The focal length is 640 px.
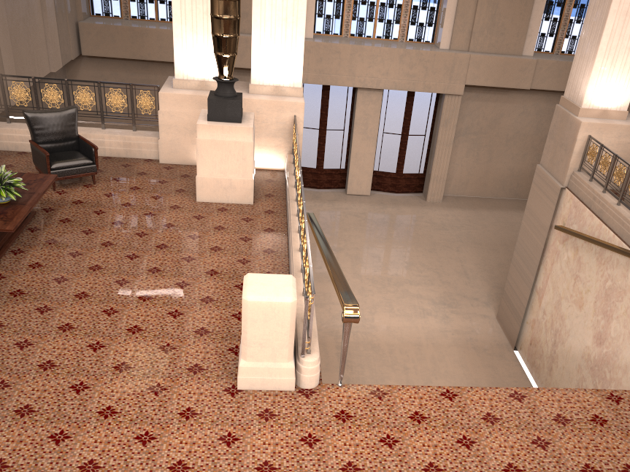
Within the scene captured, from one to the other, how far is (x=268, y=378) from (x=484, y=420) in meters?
1.67

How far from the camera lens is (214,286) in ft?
20.6

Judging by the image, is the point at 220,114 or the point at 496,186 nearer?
the point at 220,114

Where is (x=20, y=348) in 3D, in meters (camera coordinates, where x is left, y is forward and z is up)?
(2.36, 5.13, -0.90)

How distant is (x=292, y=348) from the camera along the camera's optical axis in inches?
188

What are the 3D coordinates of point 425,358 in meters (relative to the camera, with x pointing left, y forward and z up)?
(-1.86, 10.55, -2.04)

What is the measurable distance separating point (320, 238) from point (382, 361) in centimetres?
394

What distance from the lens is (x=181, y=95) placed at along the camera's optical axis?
8.95 metres

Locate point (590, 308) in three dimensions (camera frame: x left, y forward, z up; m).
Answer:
(-3.76, 8.66, -0.99)

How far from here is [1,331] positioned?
5.33 meters

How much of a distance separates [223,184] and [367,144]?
8.92 meters

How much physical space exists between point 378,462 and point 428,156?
13618 millimetres

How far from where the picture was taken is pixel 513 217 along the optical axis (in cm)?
1659

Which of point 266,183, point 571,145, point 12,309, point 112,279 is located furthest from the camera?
point 571,145

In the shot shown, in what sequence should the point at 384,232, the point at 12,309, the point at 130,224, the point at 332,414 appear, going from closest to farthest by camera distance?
the point at 332,414, the point at 12,309, the point at 130,224, the point at 384,232

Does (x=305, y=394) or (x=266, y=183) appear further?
(x=266, y=183)

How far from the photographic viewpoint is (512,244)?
15.1 meters

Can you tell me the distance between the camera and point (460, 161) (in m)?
17.3

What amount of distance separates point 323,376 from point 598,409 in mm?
5468

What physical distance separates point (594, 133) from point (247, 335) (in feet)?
22.8

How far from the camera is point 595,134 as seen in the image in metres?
9.47

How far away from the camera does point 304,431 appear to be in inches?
176

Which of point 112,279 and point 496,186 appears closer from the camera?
point 112,279
